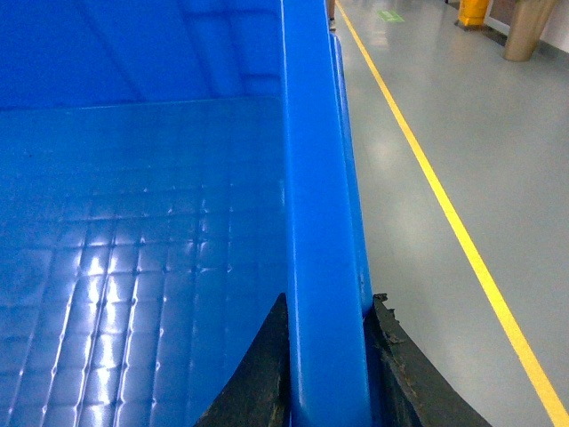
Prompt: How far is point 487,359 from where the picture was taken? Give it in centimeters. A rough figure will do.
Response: Roughly 112 centimeters.

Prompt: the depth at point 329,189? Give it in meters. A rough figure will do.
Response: Roughly 0.09 meters.

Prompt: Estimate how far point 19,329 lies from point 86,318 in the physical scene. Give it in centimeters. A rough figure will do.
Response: Roughly 4 centimeters.

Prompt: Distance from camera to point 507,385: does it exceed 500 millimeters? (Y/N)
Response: Y.

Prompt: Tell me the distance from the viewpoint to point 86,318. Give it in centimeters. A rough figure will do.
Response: Roughly 24 centimeters.

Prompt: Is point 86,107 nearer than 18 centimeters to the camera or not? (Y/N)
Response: N.

